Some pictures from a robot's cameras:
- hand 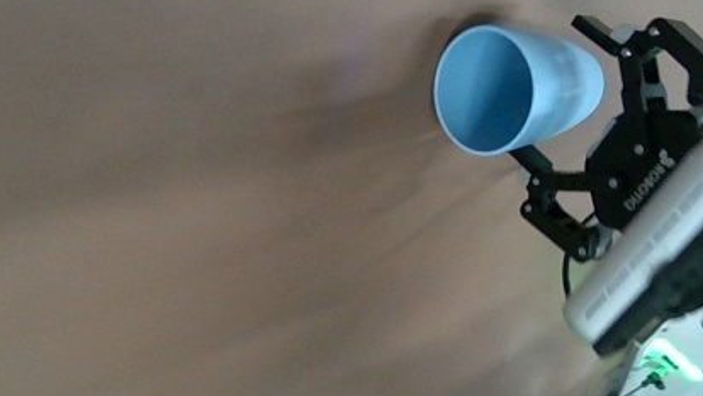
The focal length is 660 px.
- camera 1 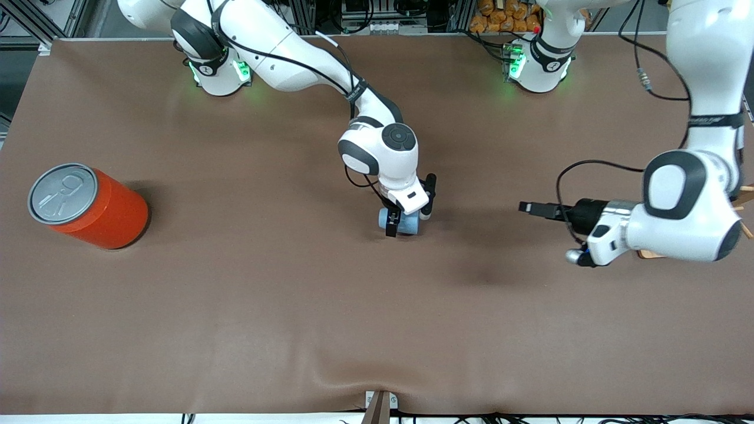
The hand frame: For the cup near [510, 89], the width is 0.072 meters.
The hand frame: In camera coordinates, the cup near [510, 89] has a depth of 0.451 meters.
